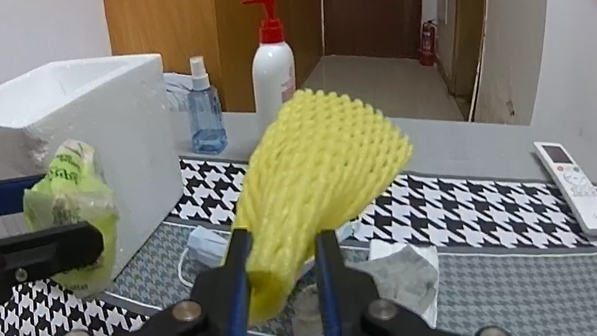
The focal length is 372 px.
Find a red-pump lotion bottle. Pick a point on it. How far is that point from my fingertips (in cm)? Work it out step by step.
Where the fingertips would meet: at (285, 246), depth ≈ 12.9 cm
Red-pump lotion bottle: at (273, 78), depth ≈ 39.6 cm
Forward = object depth − fingertip depth = 39.6 − 12.9 = 26.7 cm
Right of the fingertips ≈ -1.0 cm
Down from the fingertips ≈ -10.7 cm
Total distance = √(forward² + right² + down²) = √(26.7² + (-1.0)² + (-10.7)²) = 28.8 cm
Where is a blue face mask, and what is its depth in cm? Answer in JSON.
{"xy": [210, 241], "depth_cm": 27.4}
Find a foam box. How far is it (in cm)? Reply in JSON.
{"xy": [71, 120], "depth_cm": 23.3}
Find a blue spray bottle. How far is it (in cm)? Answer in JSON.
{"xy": [205, 114], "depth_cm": 47.3}
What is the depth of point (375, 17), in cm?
359.6
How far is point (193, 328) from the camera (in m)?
0.073
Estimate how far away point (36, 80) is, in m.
0.351
